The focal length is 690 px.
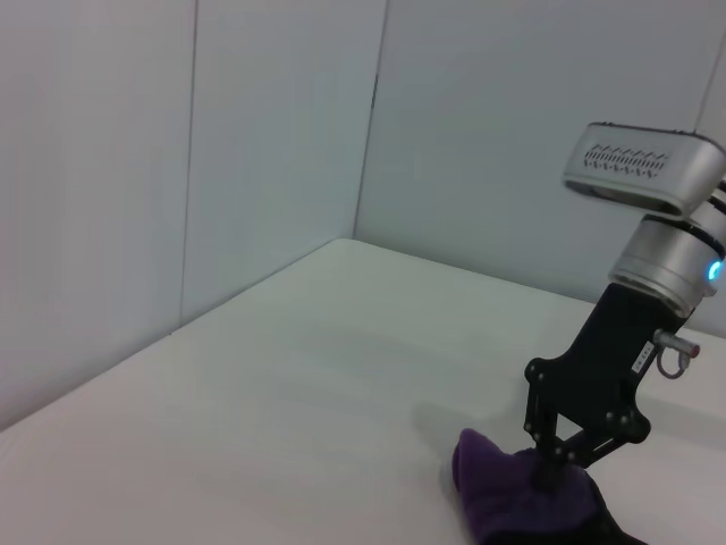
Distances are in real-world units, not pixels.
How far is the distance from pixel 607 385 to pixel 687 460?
21.0 centimetres

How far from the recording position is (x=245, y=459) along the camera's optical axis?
49.7cm

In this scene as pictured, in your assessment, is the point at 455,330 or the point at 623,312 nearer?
the point at 623,312

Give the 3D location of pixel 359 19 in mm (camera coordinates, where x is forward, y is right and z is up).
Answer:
(817, 4, 301)

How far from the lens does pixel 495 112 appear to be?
0.873 m

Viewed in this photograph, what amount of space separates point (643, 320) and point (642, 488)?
0.176m

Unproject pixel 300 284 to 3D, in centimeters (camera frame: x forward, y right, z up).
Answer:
(80.3, -6.5, -1.0)

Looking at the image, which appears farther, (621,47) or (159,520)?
(621,47)

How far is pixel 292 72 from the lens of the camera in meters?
0.708

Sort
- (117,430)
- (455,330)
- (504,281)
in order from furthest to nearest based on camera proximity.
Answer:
(504,281)
(455,330)
(117,430)

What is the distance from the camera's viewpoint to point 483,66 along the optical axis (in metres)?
0.862

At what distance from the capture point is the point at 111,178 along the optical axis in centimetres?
51.7

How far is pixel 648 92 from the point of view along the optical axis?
804mm

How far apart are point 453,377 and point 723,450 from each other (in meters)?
0.238

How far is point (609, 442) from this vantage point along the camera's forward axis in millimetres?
435

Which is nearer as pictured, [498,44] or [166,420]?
[166,420]

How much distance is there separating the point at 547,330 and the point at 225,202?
1.270 feet

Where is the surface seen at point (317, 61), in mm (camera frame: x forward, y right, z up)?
(750, -42, 232)

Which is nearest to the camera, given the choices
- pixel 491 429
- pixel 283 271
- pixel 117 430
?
pixel 117 430

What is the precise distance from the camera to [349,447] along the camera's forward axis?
527 millimetres

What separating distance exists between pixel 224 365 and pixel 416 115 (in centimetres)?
46.3

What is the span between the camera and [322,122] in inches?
31.74

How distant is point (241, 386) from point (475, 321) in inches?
12.02
